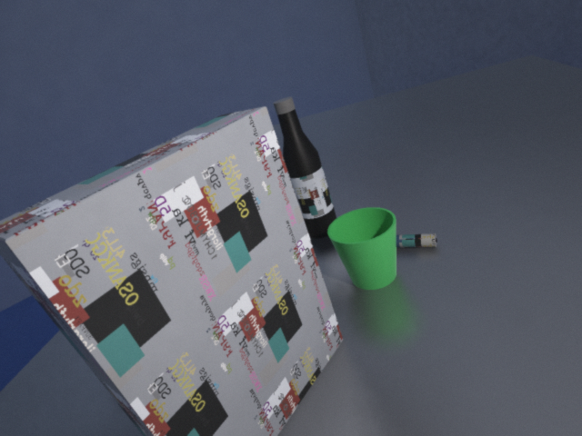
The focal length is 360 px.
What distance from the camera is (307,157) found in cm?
56.0

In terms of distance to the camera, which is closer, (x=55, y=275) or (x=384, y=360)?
(x=55, y=275)

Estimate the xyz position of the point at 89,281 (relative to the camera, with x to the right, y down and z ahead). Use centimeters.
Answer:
(-11.2, 3.5, 20.1)

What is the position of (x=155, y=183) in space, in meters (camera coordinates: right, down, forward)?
(-0.085, -0.022, 0.227)

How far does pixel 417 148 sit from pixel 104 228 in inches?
30.29

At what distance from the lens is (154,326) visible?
0.23 metres

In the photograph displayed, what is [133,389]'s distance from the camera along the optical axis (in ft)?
0.74

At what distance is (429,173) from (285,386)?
20.56 inches

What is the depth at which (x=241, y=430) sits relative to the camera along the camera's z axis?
29.7cm

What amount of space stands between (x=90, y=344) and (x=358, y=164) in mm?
742

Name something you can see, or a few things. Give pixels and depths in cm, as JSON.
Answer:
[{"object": "cup", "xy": [368, 255], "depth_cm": 43.1}, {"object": "bottle", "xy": [305, 172], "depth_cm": 56.6}, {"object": "battery", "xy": [416, 240], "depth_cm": 50.5}]

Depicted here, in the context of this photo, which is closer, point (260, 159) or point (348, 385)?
point (260, 159)

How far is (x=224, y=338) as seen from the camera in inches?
10.90

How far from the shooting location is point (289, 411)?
34.3 centimetres

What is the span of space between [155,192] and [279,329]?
0.17 metres

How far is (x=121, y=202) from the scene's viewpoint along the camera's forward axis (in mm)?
212

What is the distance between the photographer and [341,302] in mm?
462

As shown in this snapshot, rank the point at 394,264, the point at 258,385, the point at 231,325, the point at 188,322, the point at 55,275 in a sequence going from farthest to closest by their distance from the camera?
the point at 394,264
the point at 258,385
the point at 231,325
the point at 188,322
the point at 55,275
